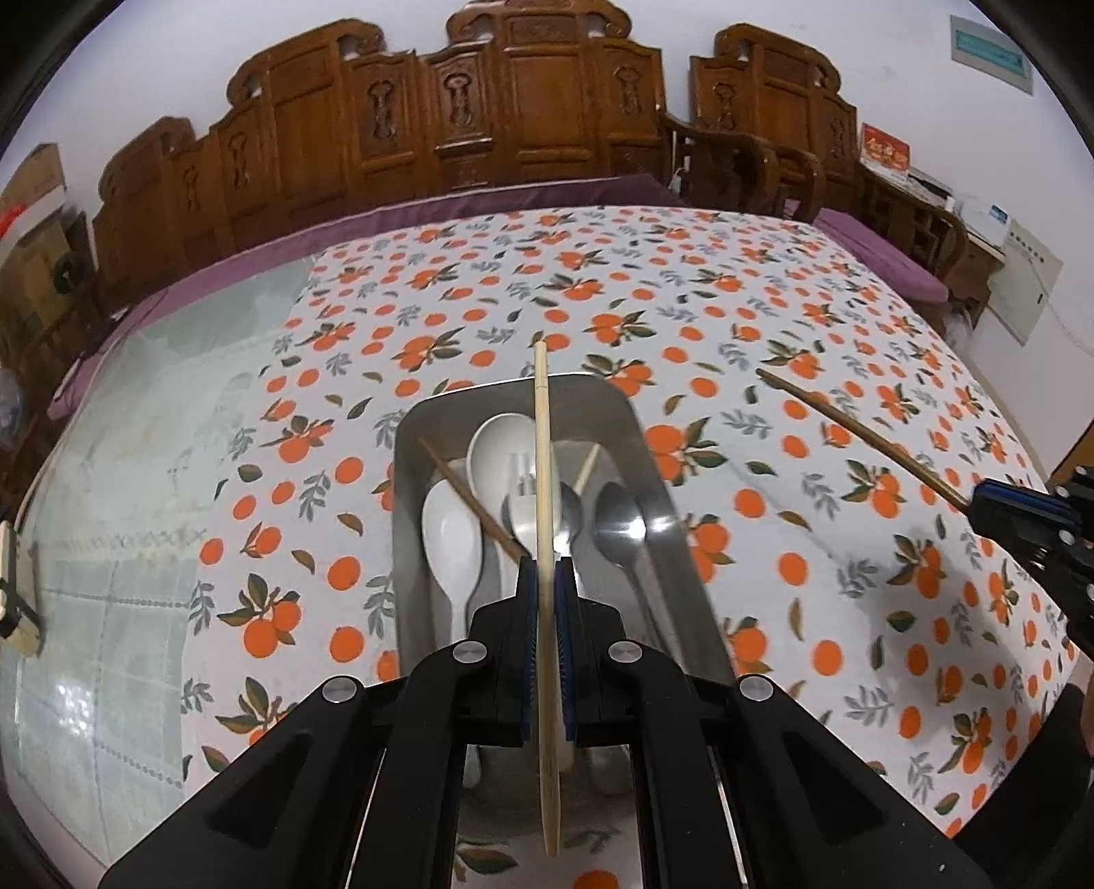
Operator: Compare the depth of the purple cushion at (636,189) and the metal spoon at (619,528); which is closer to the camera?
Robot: metal spoon
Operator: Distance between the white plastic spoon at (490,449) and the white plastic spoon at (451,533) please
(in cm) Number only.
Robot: 4.8
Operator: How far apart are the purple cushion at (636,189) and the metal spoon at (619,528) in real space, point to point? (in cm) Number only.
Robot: 106.3
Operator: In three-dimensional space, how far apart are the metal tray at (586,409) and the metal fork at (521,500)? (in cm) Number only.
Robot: 7.0
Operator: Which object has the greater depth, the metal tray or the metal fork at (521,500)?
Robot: metal tray
